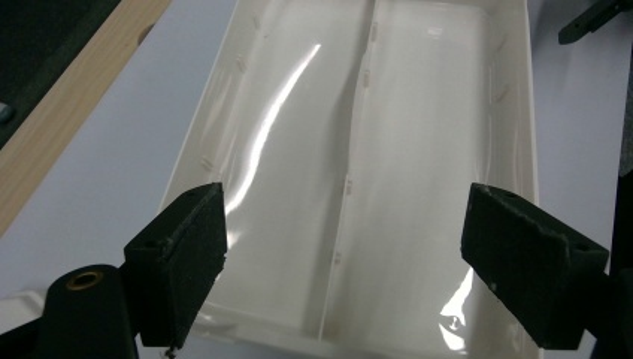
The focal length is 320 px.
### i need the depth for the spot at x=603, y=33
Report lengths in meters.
~0.333 m

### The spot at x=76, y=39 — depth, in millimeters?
~1420 mm

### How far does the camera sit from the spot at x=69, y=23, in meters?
~1.458 m

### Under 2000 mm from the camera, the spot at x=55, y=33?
yes

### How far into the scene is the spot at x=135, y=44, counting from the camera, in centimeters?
~39.7 cm

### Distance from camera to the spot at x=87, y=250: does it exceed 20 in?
no

